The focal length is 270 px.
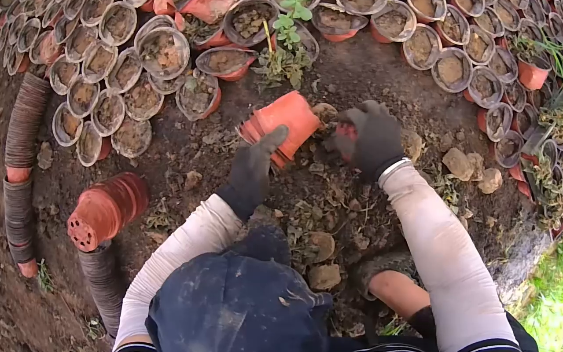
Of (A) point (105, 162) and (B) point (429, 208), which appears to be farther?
(A) point (105, 162)

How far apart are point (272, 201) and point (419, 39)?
0.461 m

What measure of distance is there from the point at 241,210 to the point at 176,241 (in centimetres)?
9.8

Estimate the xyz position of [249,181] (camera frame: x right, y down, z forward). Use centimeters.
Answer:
(-4.2, 0.7, 35.3)

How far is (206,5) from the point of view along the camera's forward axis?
40.5 centimetres

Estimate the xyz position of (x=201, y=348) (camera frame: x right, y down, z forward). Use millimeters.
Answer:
(-60, 113, 150)

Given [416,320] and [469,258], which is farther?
[416,320]

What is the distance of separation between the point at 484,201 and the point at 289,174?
0.525 meters

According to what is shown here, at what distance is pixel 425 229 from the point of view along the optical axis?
313mm

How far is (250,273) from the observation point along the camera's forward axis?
0.664 ft

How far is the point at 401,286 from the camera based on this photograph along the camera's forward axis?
19.21 inches

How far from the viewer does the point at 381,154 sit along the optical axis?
381mm

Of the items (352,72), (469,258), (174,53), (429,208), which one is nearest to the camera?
(469,258)

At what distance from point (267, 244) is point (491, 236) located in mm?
606

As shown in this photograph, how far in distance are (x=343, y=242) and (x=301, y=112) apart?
312mm

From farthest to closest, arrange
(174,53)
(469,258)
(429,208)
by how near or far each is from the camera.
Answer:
(174,53) → (429,208) → (469,258)

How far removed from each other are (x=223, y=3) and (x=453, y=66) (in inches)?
19.74

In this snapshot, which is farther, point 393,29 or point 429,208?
point 393,29

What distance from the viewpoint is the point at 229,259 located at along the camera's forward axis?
209 mm

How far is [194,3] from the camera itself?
40.2cm

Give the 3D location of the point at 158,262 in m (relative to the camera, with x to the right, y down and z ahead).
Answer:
(-0.161, 0.106, 0.309)

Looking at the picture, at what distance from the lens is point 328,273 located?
21.92 inches

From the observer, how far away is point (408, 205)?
0.341 m
